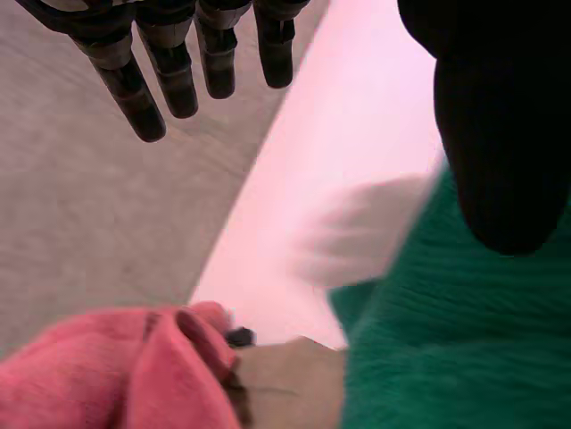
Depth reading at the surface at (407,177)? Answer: 226 millimetres
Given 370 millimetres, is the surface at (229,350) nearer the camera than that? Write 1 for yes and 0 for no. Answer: 1
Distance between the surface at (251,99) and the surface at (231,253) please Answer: 270 millimetres
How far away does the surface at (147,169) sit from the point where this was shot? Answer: 507 millimetres
